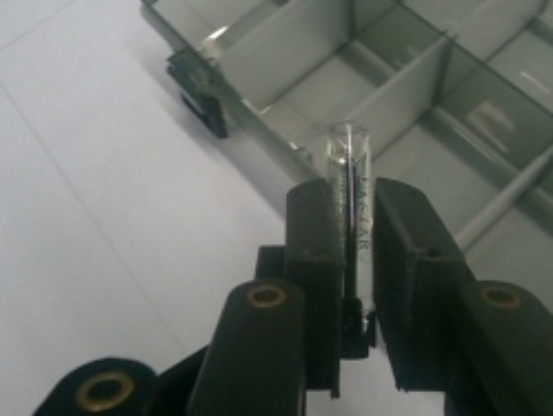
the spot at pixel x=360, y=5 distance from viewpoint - 0.181 m.
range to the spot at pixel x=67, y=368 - 0.179 m.
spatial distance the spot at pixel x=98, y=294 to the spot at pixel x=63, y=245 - 0.027 m.
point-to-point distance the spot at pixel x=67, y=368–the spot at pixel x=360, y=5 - 0.173 m.
